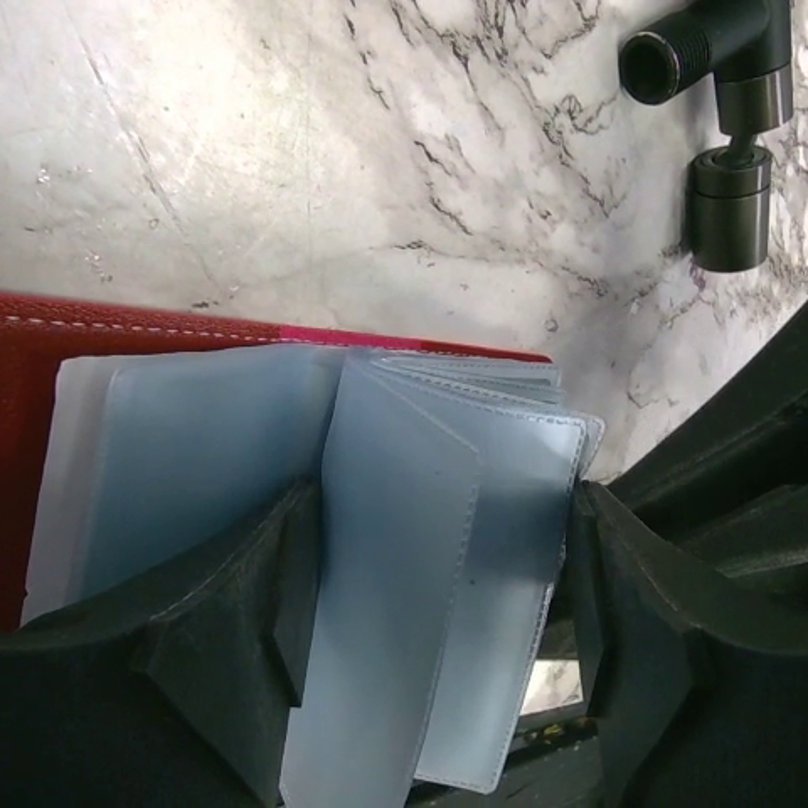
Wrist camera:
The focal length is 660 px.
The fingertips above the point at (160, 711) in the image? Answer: Yes.
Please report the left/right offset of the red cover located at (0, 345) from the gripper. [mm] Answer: 65mm to the left.
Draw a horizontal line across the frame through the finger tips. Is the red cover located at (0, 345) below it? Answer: No.
